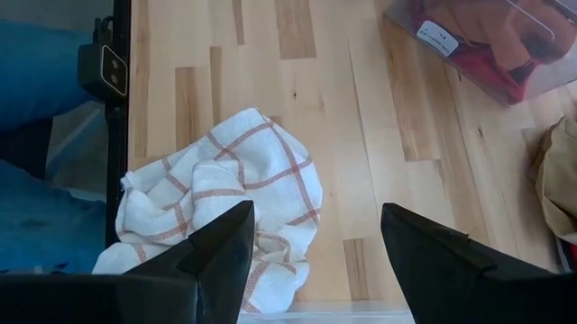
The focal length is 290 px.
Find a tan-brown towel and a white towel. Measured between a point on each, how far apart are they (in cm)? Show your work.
Tan-brown towel: at (555, 163), depth ≈ 32.8 cm
White towel: at (247, 163), depth ≈ 30.7 cm
Offset in the image plane ≈ 34.8 cm
Depth offset = 32.8 - 30.7 = 2.1 cm
Total distance = sqrt(offset in the image plane^2 + depth offset^2) = sqrt(34.8^2 + 2.1^2) = 34.9 cm
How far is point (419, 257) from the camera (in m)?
0.080
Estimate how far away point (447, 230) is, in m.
0.080
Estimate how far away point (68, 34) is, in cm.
67.6
